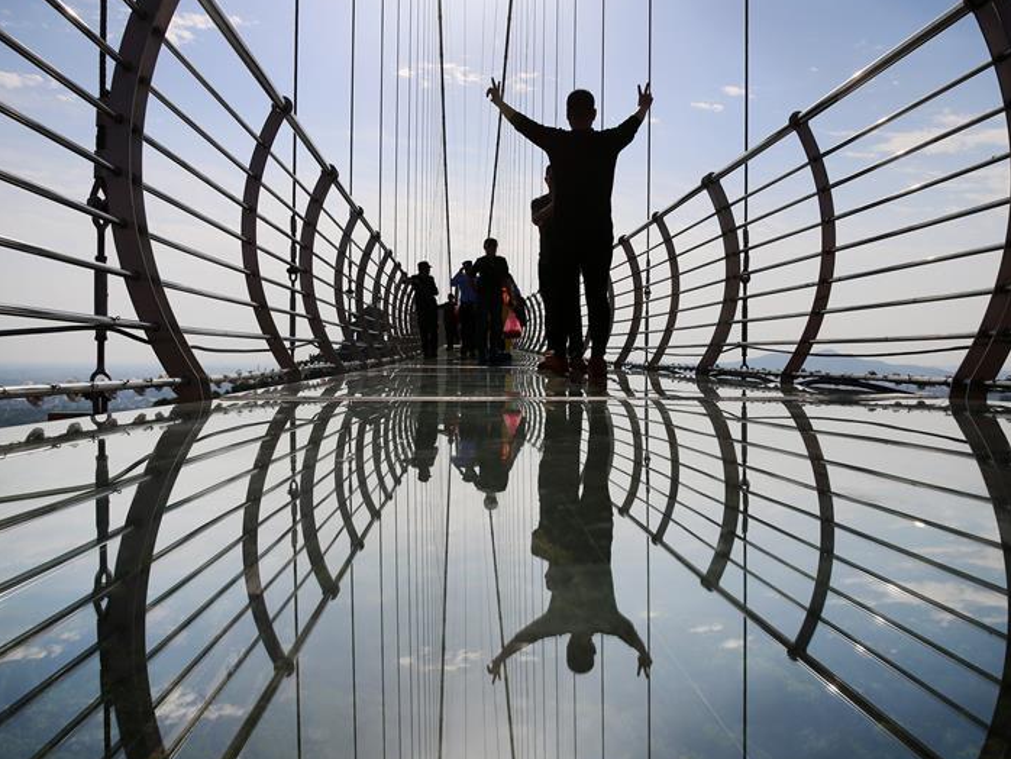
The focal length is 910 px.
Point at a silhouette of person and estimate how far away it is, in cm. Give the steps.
Position in the image: (584, 196)
Edges: (572, 91), (604, 378)
Size in pixels = sqrt((604 - 572)^2 + (378 - 91)^2) = 289 px
True size: about 159.2 cm
Depth = focal length * true size / size in pixels = 910 * 159.2 / 289 = 501.3 cm
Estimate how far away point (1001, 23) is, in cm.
324.8
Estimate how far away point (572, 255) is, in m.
5.09
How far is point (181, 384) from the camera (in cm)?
338.2
